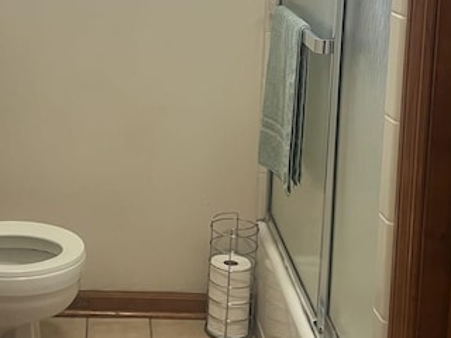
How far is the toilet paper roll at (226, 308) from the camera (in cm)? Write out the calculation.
Edges: (207, 309), (250, 308)
True size ≈ 13.6 cm
Size in the image = √((250 - 207)² + (309 - 308)²) = 43 px
Focal length ≈ 910 px
Depth = focal length × true size / size in the image = 910 × 13.6 / 43 = 287.8 cm
